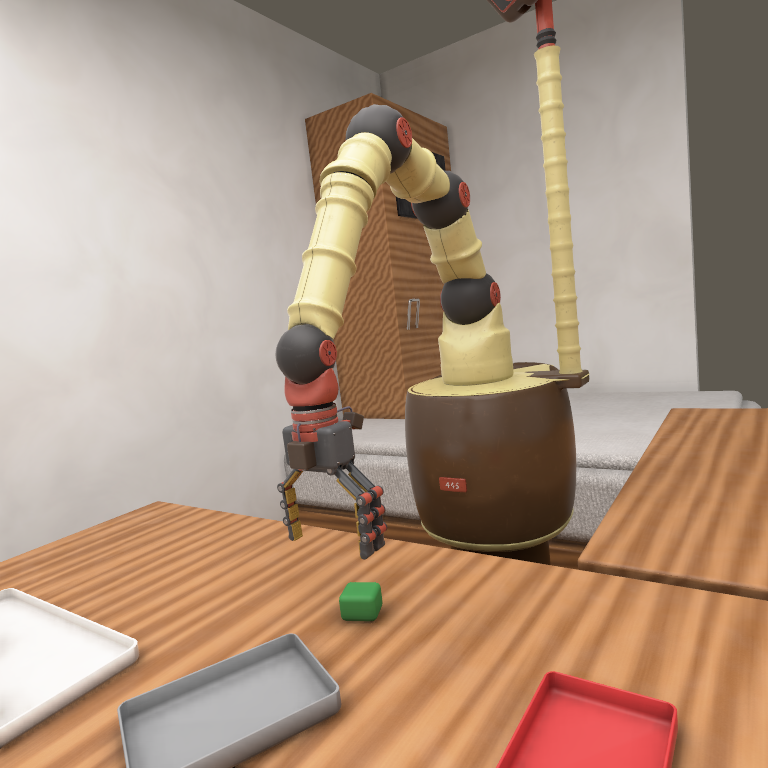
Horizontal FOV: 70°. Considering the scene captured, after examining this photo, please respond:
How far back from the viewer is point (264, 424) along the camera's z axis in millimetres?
2722

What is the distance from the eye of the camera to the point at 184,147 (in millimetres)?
2378

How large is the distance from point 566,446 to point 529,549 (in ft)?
0.808

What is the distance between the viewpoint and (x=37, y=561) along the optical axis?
1.177 m

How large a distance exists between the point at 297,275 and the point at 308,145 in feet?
2.432

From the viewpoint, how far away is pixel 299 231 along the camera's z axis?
116.62 inches

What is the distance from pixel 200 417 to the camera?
7.918 ft

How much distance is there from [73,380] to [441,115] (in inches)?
104.69

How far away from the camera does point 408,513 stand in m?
2.445

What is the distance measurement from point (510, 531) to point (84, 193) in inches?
75.07

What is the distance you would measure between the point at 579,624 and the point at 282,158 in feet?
8.933

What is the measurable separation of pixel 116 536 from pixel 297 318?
845 mm

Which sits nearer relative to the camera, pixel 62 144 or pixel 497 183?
pixel 62 144

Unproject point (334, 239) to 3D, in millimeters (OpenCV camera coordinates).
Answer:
(-70, -204, 779)

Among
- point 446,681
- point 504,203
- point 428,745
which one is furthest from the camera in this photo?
point 504,203

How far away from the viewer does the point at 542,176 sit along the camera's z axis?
10.385 feet

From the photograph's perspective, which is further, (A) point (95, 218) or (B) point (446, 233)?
(A) point (95, 218)

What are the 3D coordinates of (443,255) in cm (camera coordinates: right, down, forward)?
(12.2, -26.4, 113.1)

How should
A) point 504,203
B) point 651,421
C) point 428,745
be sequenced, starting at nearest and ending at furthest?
point 428,745 → point 651,421 → point 504,203

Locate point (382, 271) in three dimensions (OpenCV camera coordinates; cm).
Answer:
(-0.8, -59.4, 291.0)

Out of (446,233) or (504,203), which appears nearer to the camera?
(446,233)

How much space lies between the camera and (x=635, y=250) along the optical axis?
116.73 inches

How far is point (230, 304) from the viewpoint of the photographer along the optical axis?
2.565m
